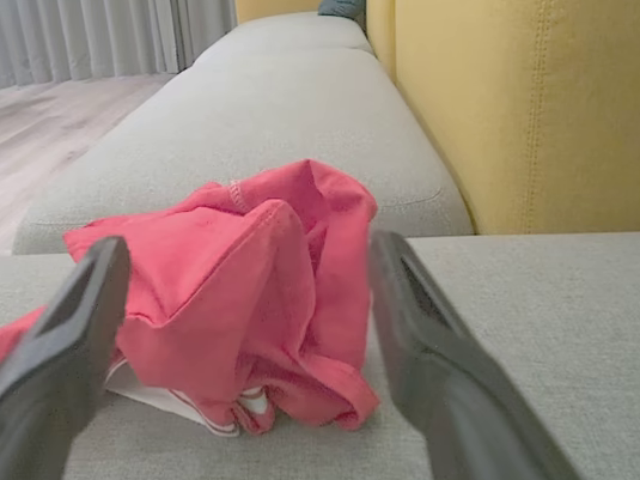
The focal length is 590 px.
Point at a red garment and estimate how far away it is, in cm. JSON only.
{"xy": [242, 335], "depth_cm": 24.6}
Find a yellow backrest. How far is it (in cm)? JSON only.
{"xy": [629, 22], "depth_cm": 48.9}
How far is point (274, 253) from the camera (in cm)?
25.8
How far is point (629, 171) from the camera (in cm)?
53.2
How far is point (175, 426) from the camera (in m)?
0.29
